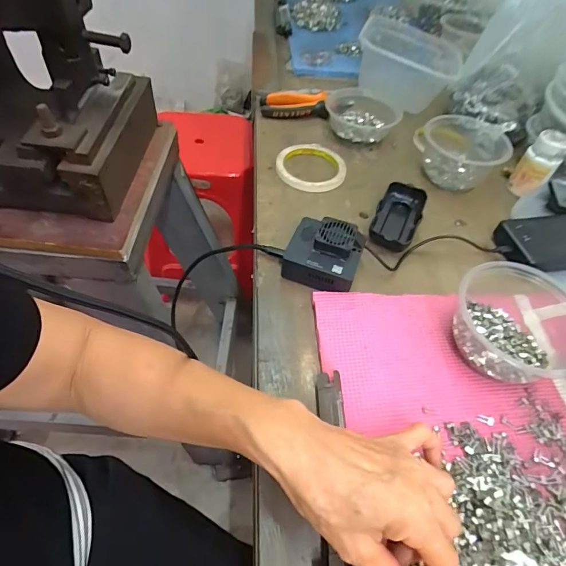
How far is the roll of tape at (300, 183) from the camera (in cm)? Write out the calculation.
Edge pixels: (275, 168), (346, 168)
Actual size ~ 9.9 cm
Size in the image = 346 - 275 = 71 px
Focal length ~ 390 px
Depth = focal length * actual size / size in the image = 390 * 9.9 / 71 = 54.4 cm
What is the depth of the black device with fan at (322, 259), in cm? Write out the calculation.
Edge pixels: (288, 243), (358, 266)
Actual size ~ 8.0 cm
Size in the image = sqrt((358 - 288)**2 + (266 - 243)**2) = 74 px
Depth = focal length * actual size / size in the image = 390 * 8.0 / 74 = 42.2 cm
